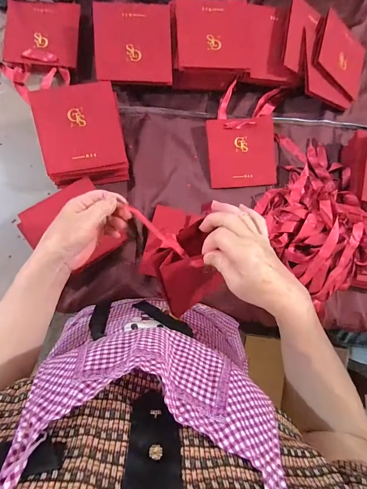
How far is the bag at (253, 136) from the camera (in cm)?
58.7
